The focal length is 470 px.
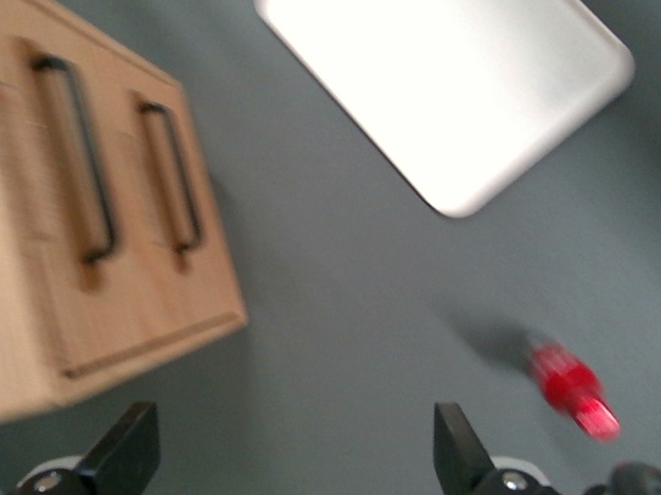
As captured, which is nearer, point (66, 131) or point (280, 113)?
point (66, 131)

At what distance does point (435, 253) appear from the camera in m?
0.573

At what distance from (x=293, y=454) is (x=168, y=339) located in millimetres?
282

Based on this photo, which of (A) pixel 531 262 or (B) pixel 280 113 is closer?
(A) pixel 531 262

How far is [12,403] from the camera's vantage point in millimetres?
302

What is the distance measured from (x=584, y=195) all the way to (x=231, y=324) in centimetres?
44.0

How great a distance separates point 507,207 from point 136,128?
1.379ft

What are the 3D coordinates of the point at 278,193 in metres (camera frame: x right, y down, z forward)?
(-0.069, -0.070, 0.614)

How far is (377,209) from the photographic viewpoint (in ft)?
1.927

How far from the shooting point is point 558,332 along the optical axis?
545mm

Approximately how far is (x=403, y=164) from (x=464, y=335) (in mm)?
219

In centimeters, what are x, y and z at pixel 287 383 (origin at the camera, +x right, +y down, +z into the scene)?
(-5.6, 18.0, 61.5)

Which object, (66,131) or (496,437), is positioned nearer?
(66,131)

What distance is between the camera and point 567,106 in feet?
1.762

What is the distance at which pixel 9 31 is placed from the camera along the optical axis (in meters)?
0.340

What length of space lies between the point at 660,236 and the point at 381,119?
0.339 metres

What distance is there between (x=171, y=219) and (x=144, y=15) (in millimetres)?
343

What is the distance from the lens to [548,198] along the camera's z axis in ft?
1.786

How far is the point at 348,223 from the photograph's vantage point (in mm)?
596

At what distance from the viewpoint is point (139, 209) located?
0.444 meters

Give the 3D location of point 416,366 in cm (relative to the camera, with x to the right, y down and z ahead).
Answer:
(10.6, 14.7, 58.0)
